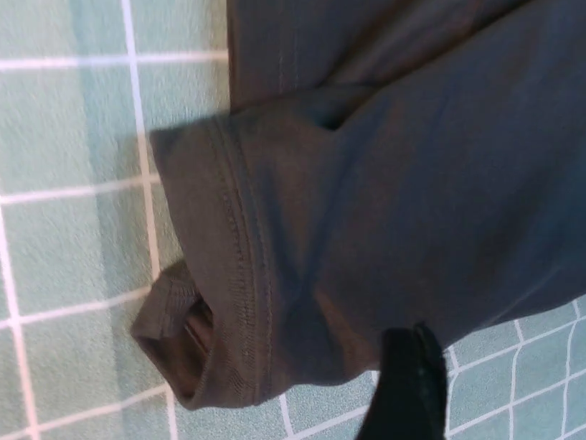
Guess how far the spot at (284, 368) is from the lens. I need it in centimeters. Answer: 21.4
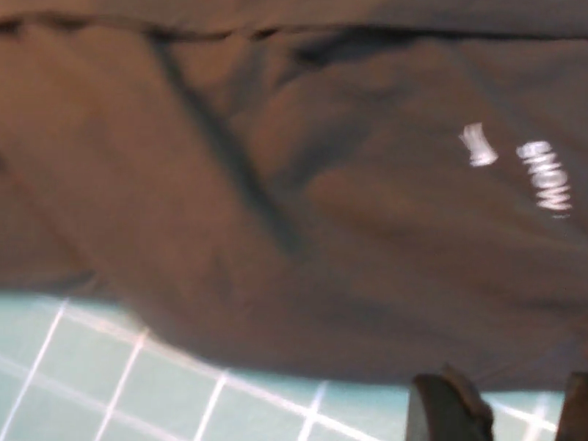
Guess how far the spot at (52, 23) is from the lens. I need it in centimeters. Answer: 38.7
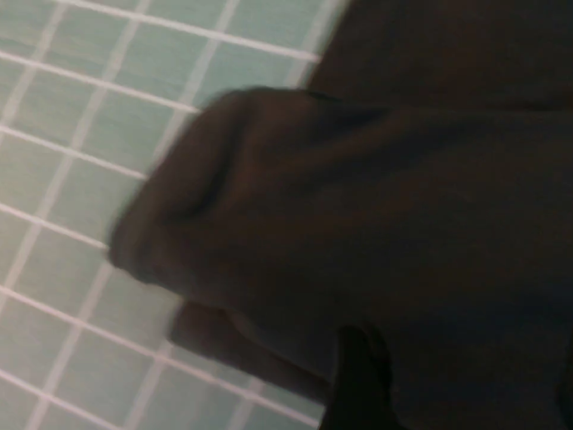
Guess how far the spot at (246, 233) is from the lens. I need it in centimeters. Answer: 23.7
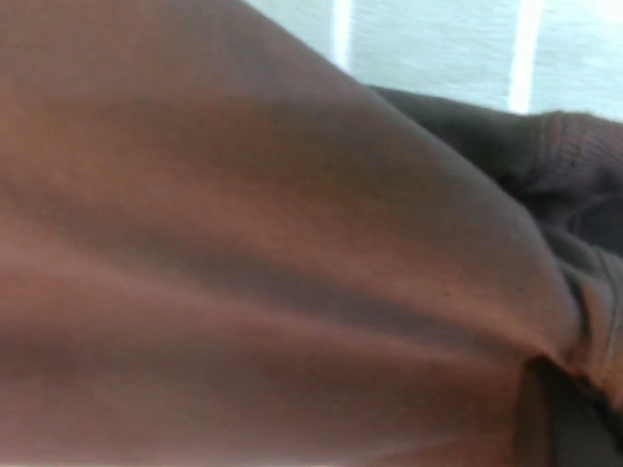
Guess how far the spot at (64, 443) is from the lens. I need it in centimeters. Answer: 15.3
